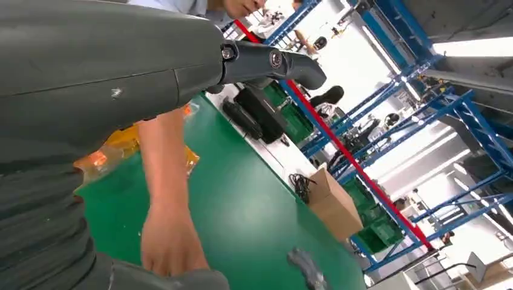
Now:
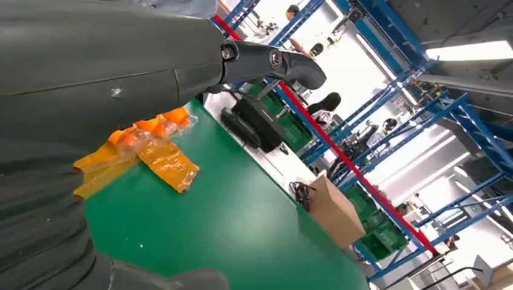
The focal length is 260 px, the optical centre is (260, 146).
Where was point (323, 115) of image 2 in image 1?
[326, 108]
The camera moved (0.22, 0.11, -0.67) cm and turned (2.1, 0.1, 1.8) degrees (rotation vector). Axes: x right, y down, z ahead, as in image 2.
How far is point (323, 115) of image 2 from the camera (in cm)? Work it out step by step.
Match in image 1: (326, 108)
Lens distortion: small
Corrected for the turn = (326, 108) rotated by (-2.1, -0.1, -1.8) degrees = (324, 116)
Shift in x = 324 - 323 = 1 px, too small to triangulate
Depth by eye ~ 258.2 cm
